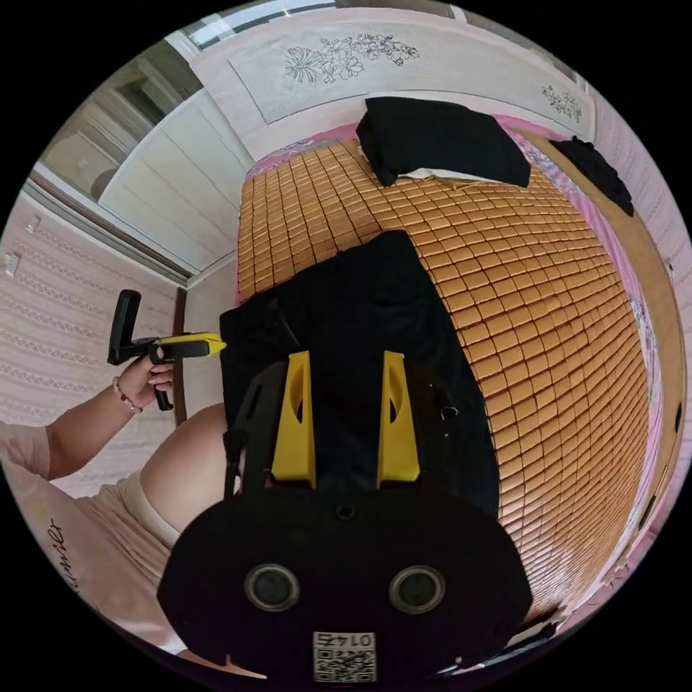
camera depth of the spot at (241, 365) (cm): 26.7
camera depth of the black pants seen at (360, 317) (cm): 24.2
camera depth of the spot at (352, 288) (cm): 25.0
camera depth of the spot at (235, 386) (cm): 27.1
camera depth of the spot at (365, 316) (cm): 24.1
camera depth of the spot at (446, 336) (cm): 22.1
